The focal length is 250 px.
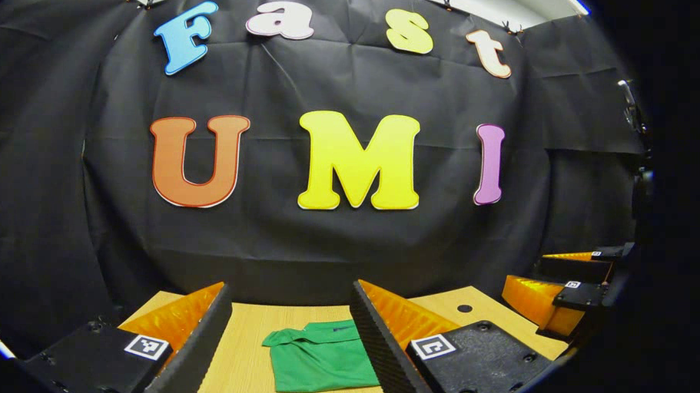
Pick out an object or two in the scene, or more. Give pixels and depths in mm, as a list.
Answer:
- green polo shirt (321, 365): 387 mm

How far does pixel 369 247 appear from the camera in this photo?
645mm

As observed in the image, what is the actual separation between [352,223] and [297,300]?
0.292 meters

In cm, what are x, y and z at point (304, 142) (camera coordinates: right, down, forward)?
(-11.0, -15.4, 59.2)

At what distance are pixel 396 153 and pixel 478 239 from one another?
0.418 metres

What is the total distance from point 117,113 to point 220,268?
1.992 ft

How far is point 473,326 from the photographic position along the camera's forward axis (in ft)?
0.259

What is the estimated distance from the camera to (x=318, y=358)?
41.2 cm

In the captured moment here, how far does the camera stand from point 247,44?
1.764 feet

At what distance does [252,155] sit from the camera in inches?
22.43

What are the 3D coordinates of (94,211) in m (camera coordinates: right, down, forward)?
(-0.724, 0.063, 0.421)

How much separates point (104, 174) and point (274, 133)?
0.524m

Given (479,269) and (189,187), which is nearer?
(189,187)

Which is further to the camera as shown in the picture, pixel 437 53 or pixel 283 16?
pixel 437 53

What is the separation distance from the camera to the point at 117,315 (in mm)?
451

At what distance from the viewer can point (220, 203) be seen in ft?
1.832

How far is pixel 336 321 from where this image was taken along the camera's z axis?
0.563 m
